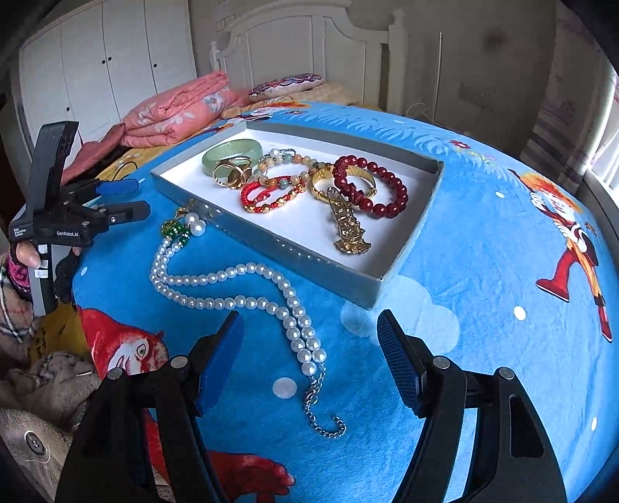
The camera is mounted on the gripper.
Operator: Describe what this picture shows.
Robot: A shallow box of bracelets and other jewelry sits on a blue patterned cover beside a white bead necklace, with black grippers in the foreground and a bed headboard and white wardrobe behind.
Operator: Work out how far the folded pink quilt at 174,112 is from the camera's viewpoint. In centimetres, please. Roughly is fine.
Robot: 83
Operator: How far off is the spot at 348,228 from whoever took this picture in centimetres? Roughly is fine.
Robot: 17
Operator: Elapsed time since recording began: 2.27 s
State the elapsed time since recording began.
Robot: 2.27 s
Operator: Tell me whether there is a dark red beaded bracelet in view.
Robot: Yes, there is.
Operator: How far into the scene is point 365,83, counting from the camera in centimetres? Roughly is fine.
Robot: 95
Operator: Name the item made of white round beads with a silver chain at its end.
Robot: A pearl-style necklace
